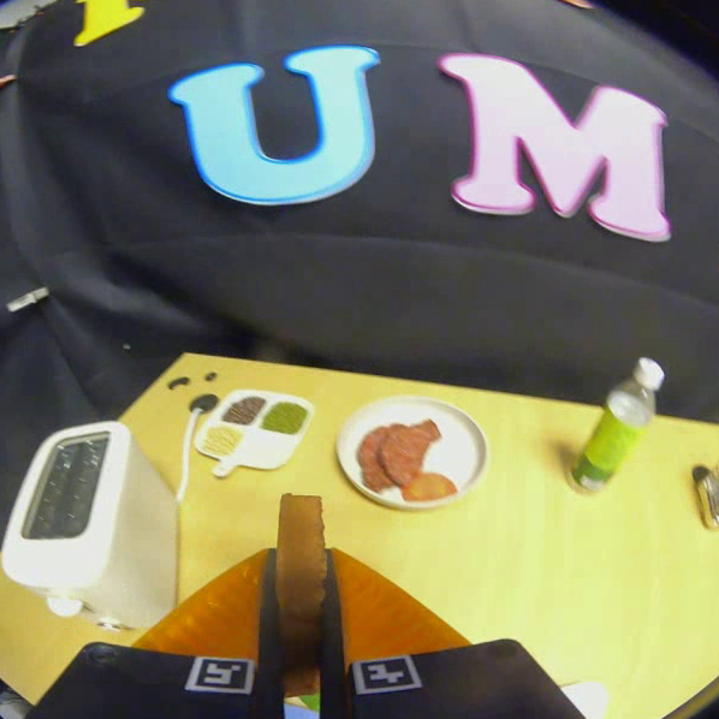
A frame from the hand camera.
(1) Would the horizontal pixel coordinate of the centre be smaller than that of the green-labelled bottle at pixel 628,405?
(1) yes
(2) no
Solution: (1)
(2) Is the green-labelled bottle at pixel 628,405 closer to the image's left edge than to its right edge?
(1) no
(2) yes
Solution: (1)
